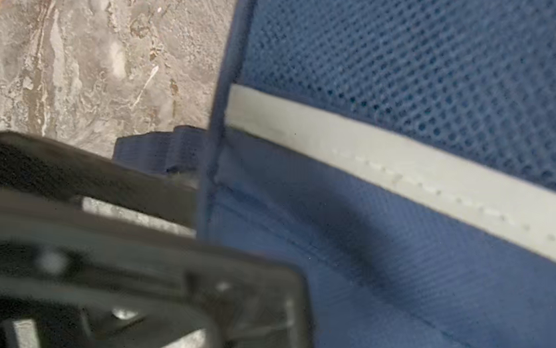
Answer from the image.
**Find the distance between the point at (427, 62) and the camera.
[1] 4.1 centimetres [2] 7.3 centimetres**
2

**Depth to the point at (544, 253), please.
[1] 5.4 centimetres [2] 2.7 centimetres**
1

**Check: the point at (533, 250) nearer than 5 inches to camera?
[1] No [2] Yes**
2

